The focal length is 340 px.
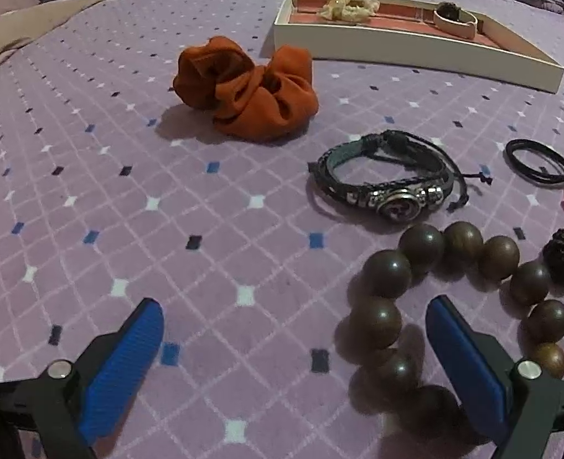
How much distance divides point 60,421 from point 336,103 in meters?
0.23

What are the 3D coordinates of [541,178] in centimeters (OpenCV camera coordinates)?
(16.5, -2.9, 16.9)

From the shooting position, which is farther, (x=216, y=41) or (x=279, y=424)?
(x=216, y=41)

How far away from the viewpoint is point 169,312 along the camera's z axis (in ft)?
0.41

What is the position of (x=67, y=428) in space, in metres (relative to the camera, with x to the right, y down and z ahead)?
(-0.044, 0.042, 0.051)

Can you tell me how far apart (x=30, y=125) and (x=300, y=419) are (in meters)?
0.30

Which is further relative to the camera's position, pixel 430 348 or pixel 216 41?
pixel 216 41

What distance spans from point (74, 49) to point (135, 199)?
42.8 centimetres

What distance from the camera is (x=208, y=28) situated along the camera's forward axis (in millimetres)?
398

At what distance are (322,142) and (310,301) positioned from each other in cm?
10.3

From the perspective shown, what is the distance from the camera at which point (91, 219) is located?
15.6 centimetres

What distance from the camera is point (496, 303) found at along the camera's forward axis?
0.12 metres

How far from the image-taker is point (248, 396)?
107 millimetres

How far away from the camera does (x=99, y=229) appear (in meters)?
0.15

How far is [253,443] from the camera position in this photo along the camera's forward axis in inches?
3.84

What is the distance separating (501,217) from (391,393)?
114 millimetres

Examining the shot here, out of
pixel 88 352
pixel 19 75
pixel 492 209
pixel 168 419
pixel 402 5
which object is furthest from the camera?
pixel 402 5

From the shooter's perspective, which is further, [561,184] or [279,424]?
[561,184]

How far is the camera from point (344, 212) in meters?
0.16

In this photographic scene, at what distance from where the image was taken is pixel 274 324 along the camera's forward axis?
0.404 feet

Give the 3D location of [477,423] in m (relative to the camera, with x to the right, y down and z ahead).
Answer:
(0.050, 0.052, 0.067)

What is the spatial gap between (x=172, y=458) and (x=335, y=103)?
0.23 meters

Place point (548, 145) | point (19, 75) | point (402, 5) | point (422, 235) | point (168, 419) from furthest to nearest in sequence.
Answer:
point (402, 5) → point (19, 75) → point (548, 145) → point (422, 235) → point (168, 419)
